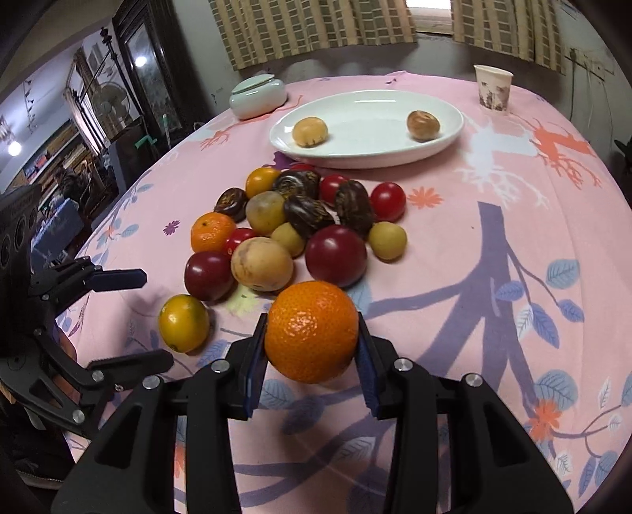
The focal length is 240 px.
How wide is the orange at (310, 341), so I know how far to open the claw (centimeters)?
roughly 3.8 centimeters

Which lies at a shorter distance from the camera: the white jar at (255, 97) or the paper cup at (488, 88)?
the paper cup

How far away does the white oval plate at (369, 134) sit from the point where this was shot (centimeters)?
roughly 28.2 centimeters

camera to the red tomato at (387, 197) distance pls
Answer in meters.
roughly 0.176 meters

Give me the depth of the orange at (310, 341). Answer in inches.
roughly 3.4 inches

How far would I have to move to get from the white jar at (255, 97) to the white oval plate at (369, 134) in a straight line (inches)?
roughly 12.5 inches

